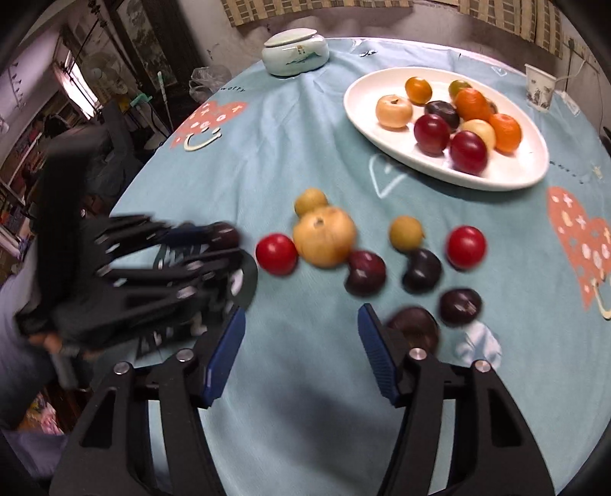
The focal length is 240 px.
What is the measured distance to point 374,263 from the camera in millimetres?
148

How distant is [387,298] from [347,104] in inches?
7.79

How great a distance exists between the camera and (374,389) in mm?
125

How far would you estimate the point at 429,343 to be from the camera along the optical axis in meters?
0.116

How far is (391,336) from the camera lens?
87 mm

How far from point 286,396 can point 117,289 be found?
12.2 centimetres

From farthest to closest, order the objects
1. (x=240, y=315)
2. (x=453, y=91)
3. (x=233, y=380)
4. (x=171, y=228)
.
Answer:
(x=453, y=91) → (x=171, y=228) → (x=233, y=380) → (x=240, y=315)

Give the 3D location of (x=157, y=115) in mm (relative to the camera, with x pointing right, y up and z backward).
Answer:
(-1028, 952, -1231)

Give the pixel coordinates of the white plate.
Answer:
(508, 179)

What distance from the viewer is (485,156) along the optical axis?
14.2 centimetres

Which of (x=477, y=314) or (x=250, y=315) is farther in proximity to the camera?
(x=250, y=315)

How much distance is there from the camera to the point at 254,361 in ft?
0.493

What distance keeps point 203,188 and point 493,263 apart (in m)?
0.296

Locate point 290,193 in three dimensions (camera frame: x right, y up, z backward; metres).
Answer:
(-0.011, 0.052, -0.214)

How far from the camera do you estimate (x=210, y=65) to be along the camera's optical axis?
1.096 m

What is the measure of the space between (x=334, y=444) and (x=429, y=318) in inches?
4.02

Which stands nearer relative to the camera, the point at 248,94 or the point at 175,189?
the point at 175,189

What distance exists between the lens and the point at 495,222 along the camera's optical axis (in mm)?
148
